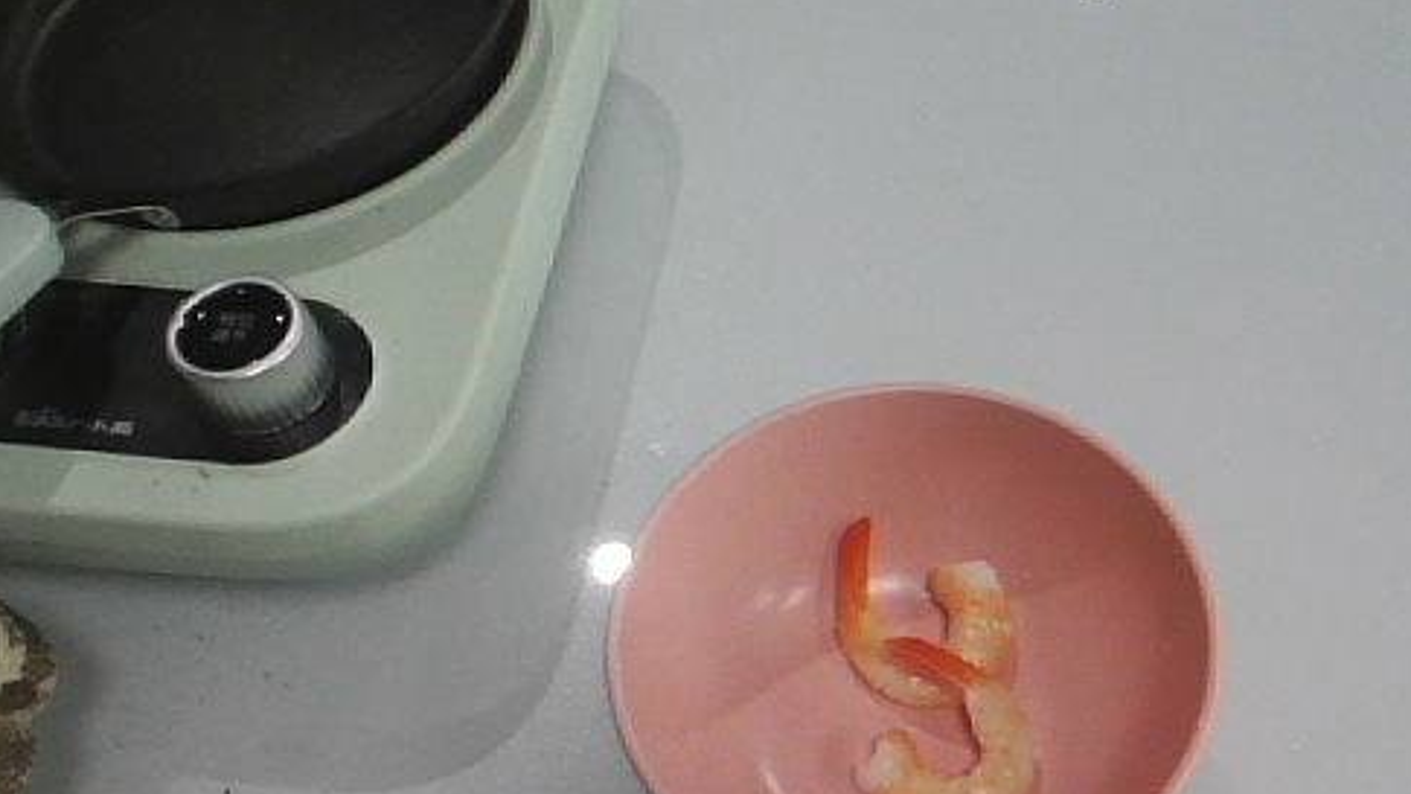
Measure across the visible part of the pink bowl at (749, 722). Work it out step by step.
Real span ≈ 13.4 cm
Edges: (609, 654), (1214, 654)
Apparent span = 1214 - 609 = 605 px
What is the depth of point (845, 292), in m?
0.447
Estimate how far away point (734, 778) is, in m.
0.340
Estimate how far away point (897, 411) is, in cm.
35.2
